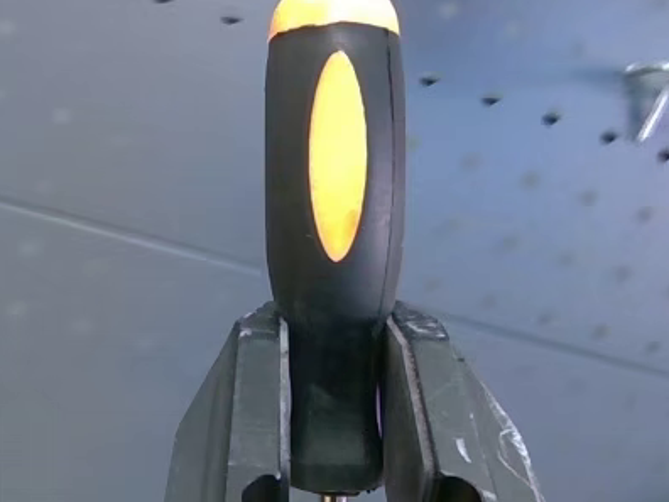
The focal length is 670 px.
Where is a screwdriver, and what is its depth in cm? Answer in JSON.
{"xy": [333, 222], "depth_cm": 10.8}
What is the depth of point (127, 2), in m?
0.226
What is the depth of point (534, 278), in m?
0.257
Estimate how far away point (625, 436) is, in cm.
27.3
